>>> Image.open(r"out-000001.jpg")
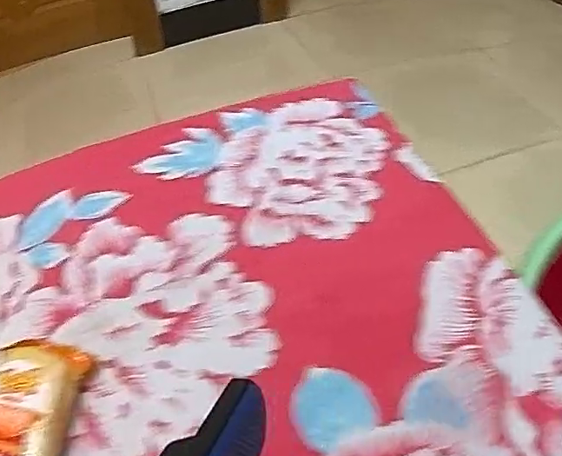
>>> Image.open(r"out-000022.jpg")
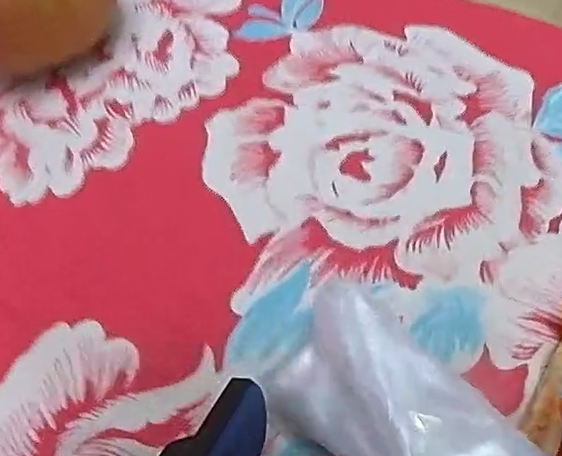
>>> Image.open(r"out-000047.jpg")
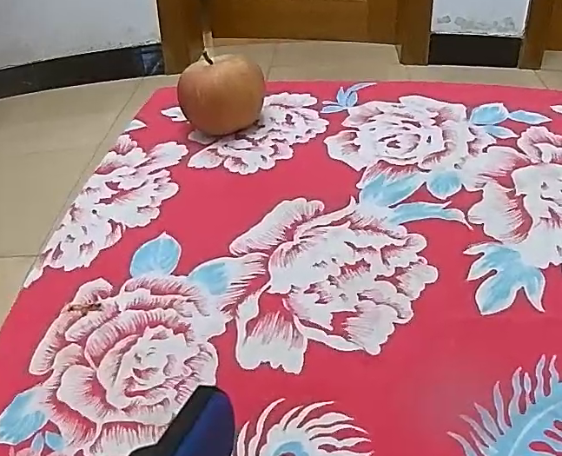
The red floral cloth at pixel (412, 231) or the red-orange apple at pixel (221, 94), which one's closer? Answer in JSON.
{"value": "red floral cloth"}
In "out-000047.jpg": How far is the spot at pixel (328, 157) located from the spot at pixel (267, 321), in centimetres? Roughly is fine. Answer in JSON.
{"value_cm": 16}
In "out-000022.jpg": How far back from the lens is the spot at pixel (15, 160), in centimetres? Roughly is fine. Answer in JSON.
{"value_cm": 17}
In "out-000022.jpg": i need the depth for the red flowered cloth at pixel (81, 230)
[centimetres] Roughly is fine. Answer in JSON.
{"value_cm": 16}
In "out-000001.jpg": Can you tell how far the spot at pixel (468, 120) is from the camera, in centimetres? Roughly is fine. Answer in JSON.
{"value_cm": 128}
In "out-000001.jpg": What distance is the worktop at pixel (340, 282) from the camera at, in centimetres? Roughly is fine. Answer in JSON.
{"value_cm": 25}
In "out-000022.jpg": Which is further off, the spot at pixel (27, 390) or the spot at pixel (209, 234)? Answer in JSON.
{"value": "spot at pixel (209, 234)"}
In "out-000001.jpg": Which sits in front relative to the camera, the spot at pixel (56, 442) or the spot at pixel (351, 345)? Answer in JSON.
{"value": "spot at pixel (56, 442)"}
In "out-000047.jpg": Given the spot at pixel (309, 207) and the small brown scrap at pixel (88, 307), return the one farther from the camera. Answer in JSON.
{"value": "spot at pixel (309, 207)"}
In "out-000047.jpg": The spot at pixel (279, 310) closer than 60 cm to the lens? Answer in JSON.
{"value": true}
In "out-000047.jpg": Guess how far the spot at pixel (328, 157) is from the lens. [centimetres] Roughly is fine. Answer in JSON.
{"value_cm": 39}
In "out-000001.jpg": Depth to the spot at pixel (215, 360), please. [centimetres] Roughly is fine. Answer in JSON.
{"value_cm": 23}
